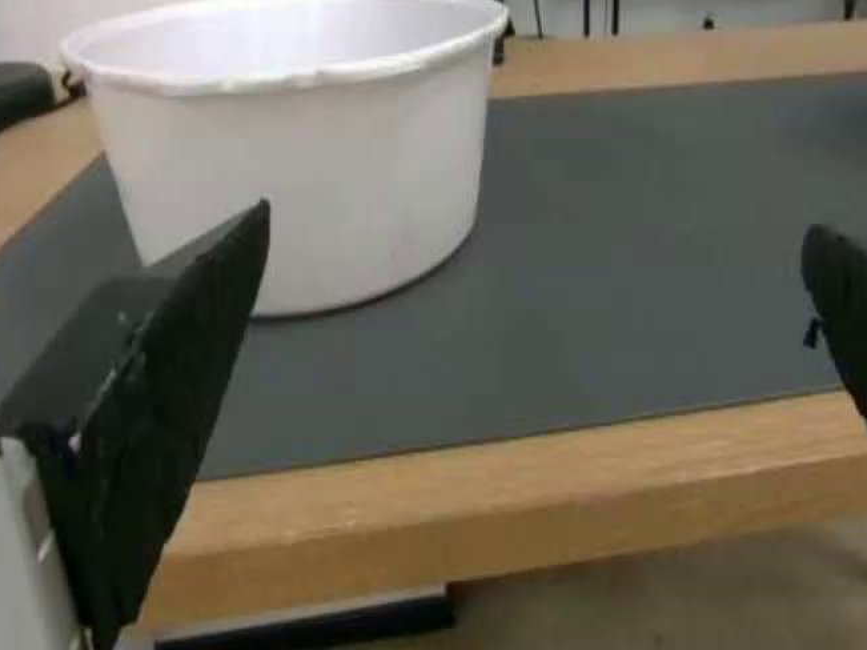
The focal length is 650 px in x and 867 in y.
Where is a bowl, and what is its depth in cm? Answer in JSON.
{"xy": [290, 127], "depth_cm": 26.7}
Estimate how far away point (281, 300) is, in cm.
30.4
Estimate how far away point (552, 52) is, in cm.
75.6
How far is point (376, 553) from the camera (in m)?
0.23
